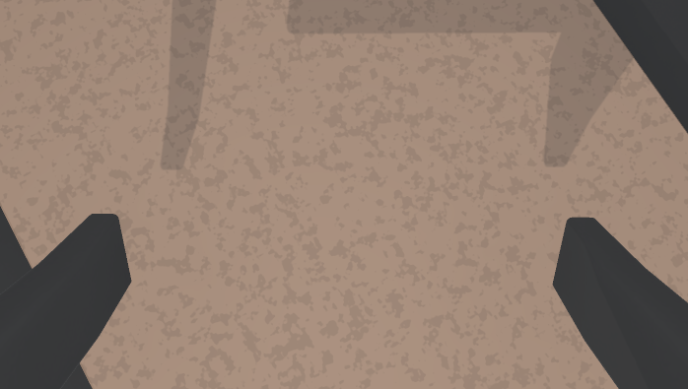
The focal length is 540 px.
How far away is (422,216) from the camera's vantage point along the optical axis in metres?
0.14

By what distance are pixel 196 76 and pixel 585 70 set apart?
0.11 m

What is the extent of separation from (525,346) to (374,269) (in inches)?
1.68

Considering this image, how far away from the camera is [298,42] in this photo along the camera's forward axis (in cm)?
14.8

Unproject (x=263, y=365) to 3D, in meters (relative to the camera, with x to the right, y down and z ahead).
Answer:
(-0.020, 0.043, 0.136)

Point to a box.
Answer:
[339,174]

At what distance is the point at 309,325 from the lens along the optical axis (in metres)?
0.14

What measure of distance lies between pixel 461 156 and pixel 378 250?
34 mm

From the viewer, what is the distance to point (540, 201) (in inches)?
5.63

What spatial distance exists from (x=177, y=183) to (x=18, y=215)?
0.04 metres

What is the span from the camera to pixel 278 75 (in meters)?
0.15

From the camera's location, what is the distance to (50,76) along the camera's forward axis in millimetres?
146

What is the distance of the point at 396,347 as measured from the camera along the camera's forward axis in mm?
137

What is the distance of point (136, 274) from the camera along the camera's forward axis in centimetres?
13.9

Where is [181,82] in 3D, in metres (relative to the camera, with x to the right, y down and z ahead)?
(-0.044, -0.030, 0.146)
